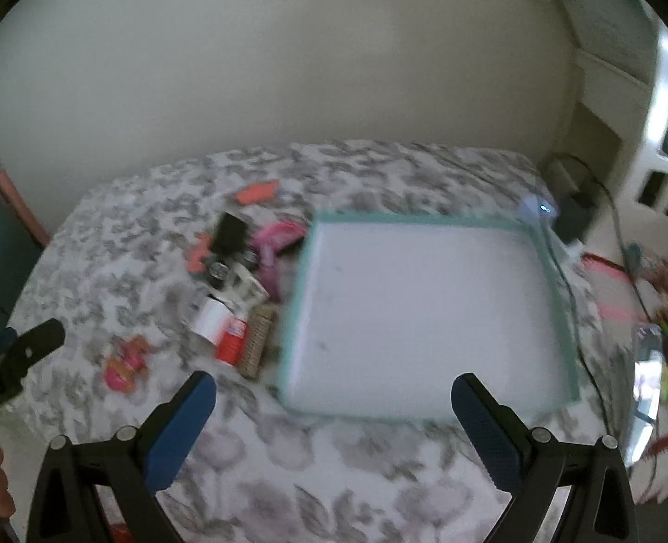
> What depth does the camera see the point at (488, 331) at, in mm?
266
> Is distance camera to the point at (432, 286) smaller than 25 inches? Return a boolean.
True
